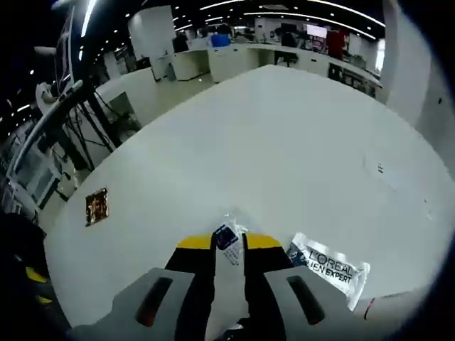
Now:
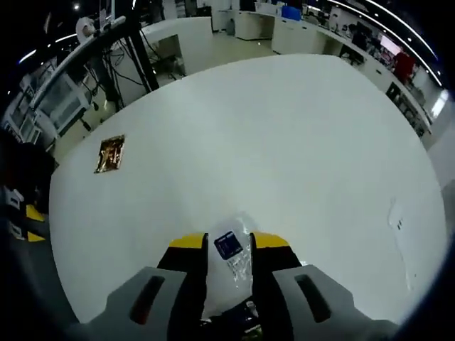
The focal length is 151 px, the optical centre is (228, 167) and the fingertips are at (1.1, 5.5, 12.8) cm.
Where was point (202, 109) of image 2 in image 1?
[169, 149]
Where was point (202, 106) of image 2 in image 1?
[168, 147]
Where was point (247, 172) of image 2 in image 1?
[224, 181]
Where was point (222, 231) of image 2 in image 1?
[217, 225]
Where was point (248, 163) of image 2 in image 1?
[222, 175]
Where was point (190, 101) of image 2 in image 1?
[156, 145]
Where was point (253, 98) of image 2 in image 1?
[208, 127]
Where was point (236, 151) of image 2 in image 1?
[209, 171]
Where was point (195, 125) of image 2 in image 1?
[167, 162]
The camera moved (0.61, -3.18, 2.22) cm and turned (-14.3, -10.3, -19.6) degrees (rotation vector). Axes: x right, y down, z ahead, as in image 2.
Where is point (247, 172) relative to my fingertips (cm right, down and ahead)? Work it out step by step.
Match in image 1: (224, 181)
Lens distortion: small
Without the rotation = (224, 181) rotated by (14.3, 10.3, 19.6) degrees = (253, 146)
Shift in y = 146 − 172 = -26 px
Pixels from centre = 146 − 167 = -21 px
Depth = (focal length × move down − pixels from centre × move ahead) / shift = (151 × (-3.18) − (-21) × 2.22) / (-26) = (-480.18 − (-46.62)) / (-26) = -433.56 / (-26) = 16.7 cm
Right of the camera = (x − centre x) × depth / focal length = (247 − 228) × 16.7 / 151 = 2.1 cm
Down from the camera = (y − centre y) × depth / focal length = (172 − 167) × 16.7 / 151 = 0.6 cm
From the fingertips = (right, down, depth) − fingertips = (2.1, 0.6, 16.7) − (1.1, 5.5, 12.8) = (1.0, -4.9, 3.9) cm
Between the fingers? no
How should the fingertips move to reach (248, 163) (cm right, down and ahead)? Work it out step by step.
Match in image 1: (222, 175)
Lens distortion: small
Without the rotation = (222, 175) rotated by (14.3, 10.3, 19.6) degrees = (253, 140)
Shift in y = 140 − 163 = -23 px
Pixels from centre = 140 − 167 = -27 px
Depth = (focal length × move down − pixels from centre × move ahead) / shift = (151 × (-3.18) − (-27) × 2.22) / (-23) = (-480.18 − (-59.94)) / (-23) = -420.24 / (-23) = 18.3 cm
Right of the camera = (x − centre x) × depth / focal length = (248 − 228) × 18.3 / 151 = 2.4 cm
Down from the camera = (y − centre y) × depth / focal length = (163 − 167) × 18.3 / 151 = -0.5 cm
From the fingertips = (right, down, depth) − fingertips = (2.4, -0.5, 18.3) − (1.1, 5.5, 12.8) = (1.3, -6.0, 5.5) cm
Between the fingers? no
